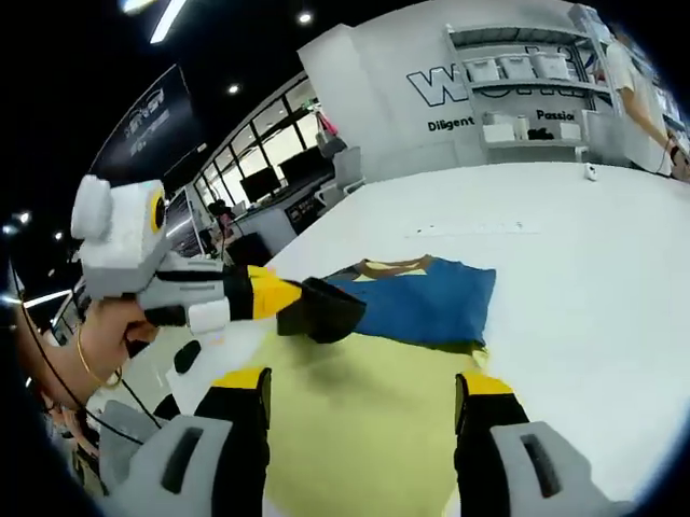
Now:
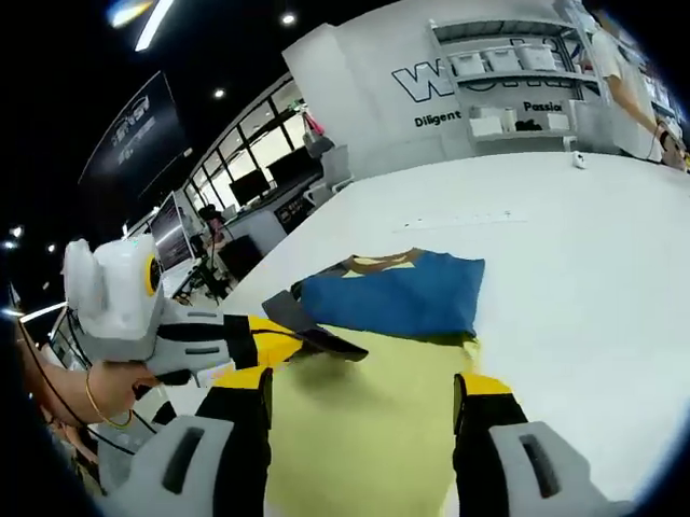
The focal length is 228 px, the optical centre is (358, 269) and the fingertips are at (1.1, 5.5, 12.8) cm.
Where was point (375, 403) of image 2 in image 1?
[380, 406]
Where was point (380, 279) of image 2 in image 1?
[391, 284]
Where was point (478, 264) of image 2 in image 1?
[489, 274]
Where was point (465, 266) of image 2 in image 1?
[476, 275]
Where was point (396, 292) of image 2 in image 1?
[407, 298]
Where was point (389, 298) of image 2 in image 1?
[400, 304]
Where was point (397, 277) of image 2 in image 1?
[408, 283]
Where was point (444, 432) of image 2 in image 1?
[448, 437]
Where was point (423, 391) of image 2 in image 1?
[430, 398]
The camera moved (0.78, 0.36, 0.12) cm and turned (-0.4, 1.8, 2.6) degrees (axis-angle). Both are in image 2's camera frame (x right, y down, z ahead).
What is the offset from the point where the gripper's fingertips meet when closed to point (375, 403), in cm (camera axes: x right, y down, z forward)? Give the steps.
Match in image 1: (380, 406)
Lens distortion: too large to triangulate
Depth ≈ 20.8 cm
Right of the camera ≈ 1.7 cm
Down from the camera ≈ 13.9 cm
Offset = (right, down, depth) - fingertips = (1.7, 13.9, 20.8) - (1.1, 5.5, 12.8) = (0.6, 8.4, 8.0) cm
Would the fingertips close on that exact spot? no
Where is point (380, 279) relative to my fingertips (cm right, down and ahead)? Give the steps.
Match in image 1: (391, 284)
Lens distortion: small
Without the rotation = (391, 284) rotated by (0.4, -1.8, -2.6) degrees = (384, 281)
Parallax in x = 384 - 380 = 4 px, too small to triangulate
Depth ≈ 36.0 cm
Right of the camera ≈ 3.3 cm
Down from the camera ≈ 1.5 cm
Offset = (right, down, depth) - fingertips = (3.3, 1.5, 36.0) - (1.1, 5.5, 12.8) = (2.2, -4.0, 23.2) cm
Would the fingertips close on that exact spot? no
